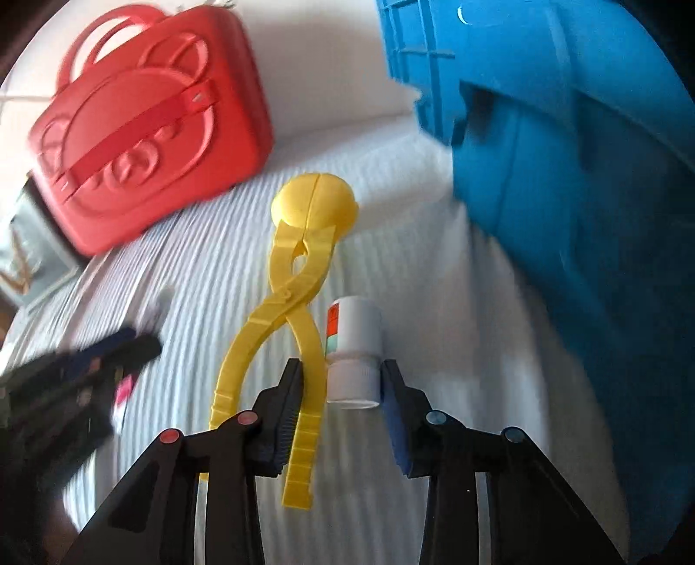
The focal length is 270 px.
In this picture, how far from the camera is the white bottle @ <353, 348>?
10.9cm
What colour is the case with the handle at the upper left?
Red
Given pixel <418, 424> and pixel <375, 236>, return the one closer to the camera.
pixel <418, 424>
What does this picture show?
A black gripper reaches towards a small white bottle and a yellow scissor-like tool on pale ribbed fabric, with a red case behind them and a large blue plastic object on the right.
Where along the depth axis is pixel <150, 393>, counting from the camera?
12.6cm
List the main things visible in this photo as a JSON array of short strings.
["red plastic case with a handle", "yellow scissor-like tongs with a round end", "small white bottle", "large blue plastic object", "black gripper fingers", "pale ribbed fabric"]
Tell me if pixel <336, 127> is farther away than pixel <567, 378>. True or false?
true
